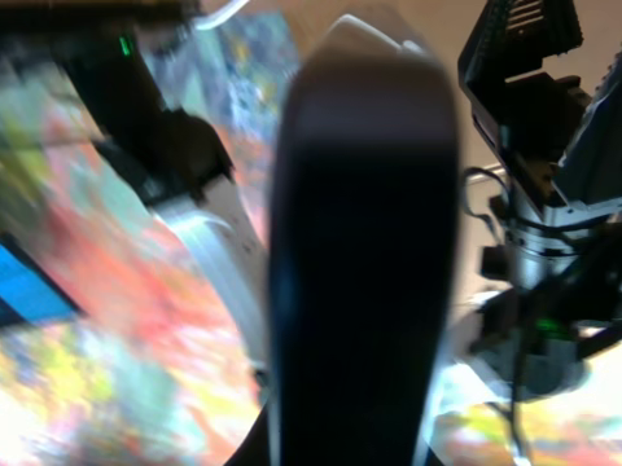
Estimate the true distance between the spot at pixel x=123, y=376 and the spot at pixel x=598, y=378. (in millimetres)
1642
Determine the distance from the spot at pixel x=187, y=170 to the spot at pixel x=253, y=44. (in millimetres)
644
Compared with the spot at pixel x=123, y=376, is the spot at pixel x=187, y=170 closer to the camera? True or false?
True
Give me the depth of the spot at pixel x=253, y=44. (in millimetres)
895
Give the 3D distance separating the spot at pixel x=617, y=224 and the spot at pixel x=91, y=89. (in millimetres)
376
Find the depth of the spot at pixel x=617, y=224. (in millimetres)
235
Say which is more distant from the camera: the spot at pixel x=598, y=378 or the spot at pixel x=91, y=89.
spot at pixel x=598, y=378
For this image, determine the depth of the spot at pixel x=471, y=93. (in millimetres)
242
